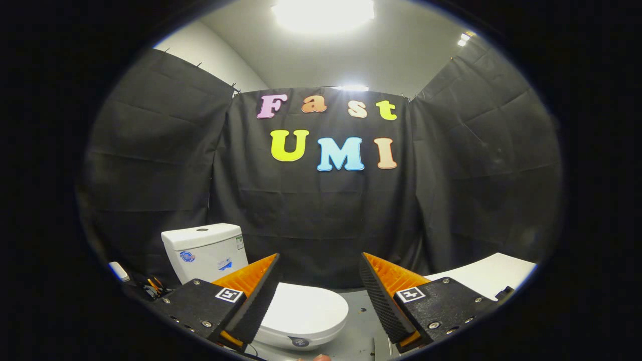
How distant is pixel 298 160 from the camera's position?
49.16 inches

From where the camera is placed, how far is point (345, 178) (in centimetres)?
121.6

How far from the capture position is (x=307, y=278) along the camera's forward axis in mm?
1088

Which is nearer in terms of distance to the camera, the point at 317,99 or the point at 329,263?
the point at 329,263

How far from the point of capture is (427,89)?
40.46 inches

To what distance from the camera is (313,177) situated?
47.99 inches

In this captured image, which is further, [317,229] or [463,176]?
[317,229]

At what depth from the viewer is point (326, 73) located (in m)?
2.190

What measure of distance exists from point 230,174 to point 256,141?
39.6 cm

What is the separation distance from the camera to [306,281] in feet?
3.560

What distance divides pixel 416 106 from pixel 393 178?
0.931m

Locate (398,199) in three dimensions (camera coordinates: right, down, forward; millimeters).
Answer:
(572, 146, 1166)

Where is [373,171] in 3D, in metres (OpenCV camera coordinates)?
(0.374, -0.101, 1.226)

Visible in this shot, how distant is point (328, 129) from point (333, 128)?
49 millimetres

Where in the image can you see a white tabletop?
(488, 274)

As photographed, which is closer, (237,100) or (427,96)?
(427,96)

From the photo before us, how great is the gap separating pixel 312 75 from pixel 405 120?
203.8 centimetres

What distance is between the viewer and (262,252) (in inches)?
43.56
